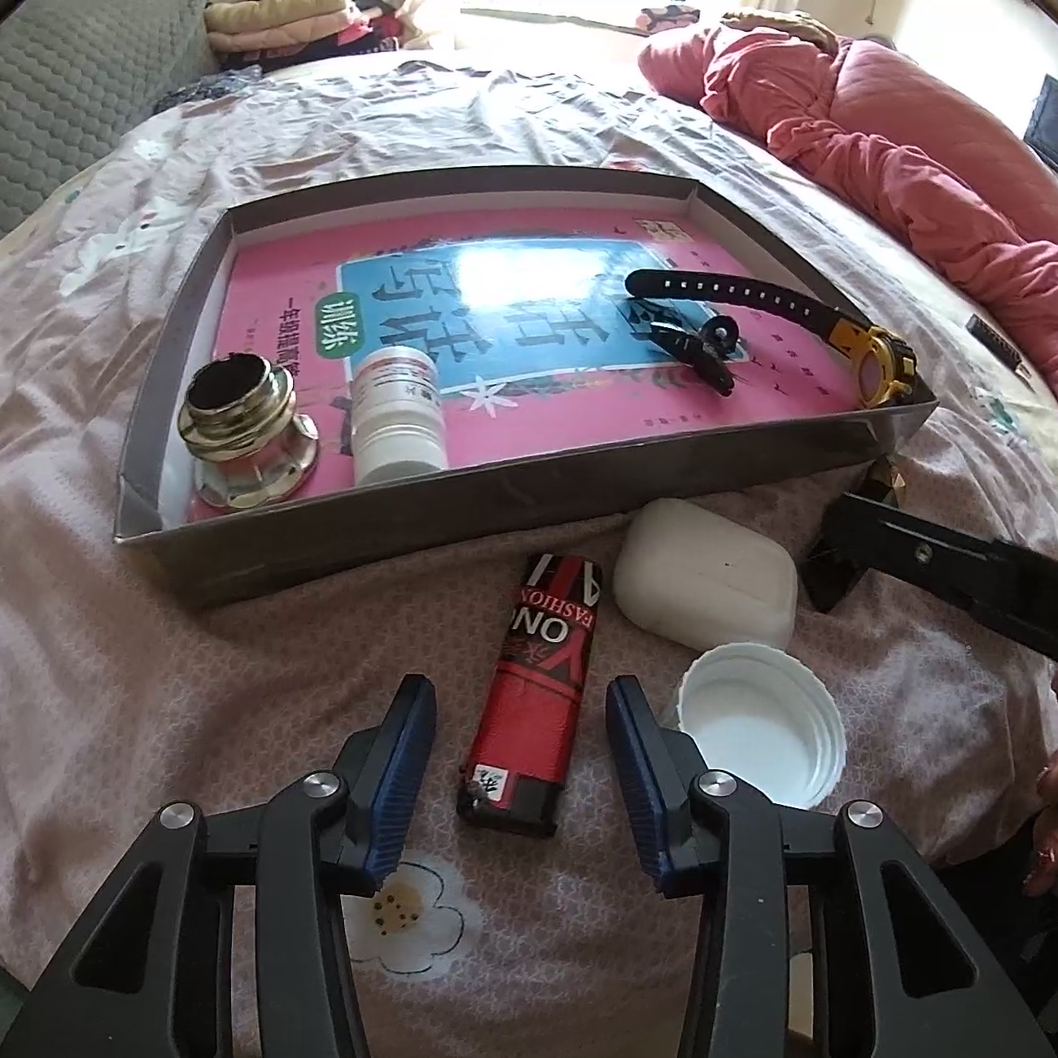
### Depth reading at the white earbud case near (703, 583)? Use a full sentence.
The distance from the camera to the white earbud case near (703, 583) comes out to 135 mm.

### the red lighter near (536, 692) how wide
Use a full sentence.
The red lighter near (536, 692) is roughly 23 mm across.

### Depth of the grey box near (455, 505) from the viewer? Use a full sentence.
The grey box near (455, 505) sits 122 mm from the camera.

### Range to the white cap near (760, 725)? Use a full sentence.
In camera coordinates, the white cap near (760, 725) has a depth of 119 mm.

